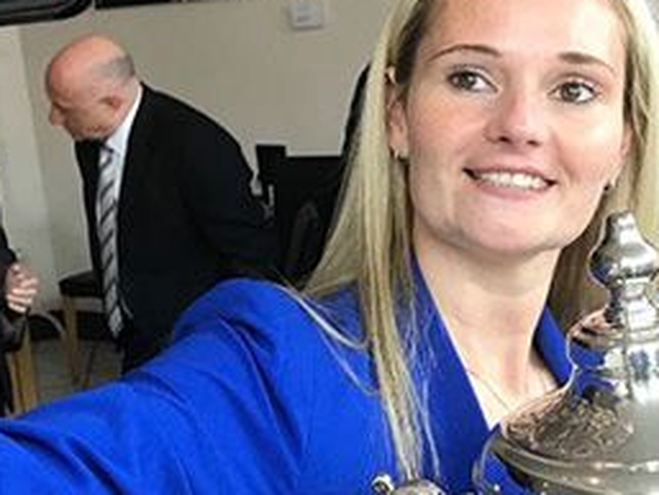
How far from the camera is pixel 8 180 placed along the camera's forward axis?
6.07 metres

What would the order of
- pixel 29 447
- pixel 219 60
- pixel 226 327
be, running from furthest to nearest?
pixel 219 60
pixel 226 327
pixel 29 447

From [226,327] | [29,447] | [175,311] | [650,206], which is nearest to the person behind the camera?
[29,447]

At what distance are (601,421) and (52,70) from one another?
2520 mm

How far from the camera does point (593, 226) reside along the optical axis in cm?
128

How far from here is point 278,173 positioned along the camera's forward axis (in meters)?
4.38

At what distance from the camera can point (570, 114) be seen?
1.03 meters

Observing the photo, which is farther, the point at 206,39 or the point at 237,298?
the point at 206,39

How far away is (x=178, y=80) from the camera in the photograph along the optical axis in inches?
218

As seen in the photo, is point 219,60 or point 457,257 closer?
point 457,257

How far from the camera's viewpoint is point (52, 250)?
612 cm

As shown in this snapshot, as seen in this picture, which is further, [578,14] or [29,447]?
[578,14]

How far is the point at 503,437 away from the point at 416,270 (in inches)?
9.8

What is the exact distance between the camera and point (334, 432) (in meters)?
0.96

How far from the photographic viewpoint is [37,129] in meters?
6.05

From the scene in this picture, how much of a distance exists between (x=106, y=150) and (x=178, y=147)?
0.21 metres

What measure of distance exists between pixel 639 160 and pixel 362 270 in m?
0.29

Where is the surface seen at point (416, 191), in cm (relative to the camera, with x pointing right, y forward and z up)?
(7, 108, 4)

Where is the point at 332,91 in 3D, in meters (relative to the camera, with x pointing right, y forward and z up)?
(0.01, 5.16, 0.60)

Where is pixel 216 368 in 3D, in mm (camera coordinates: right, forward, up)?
(-81, 968, -86)

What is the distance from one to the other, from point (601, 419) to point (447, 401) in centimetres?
20

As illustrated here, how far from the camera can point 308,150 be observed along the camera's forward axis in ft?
17.3

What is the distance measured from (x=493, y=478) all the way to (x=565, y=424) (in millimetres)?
58
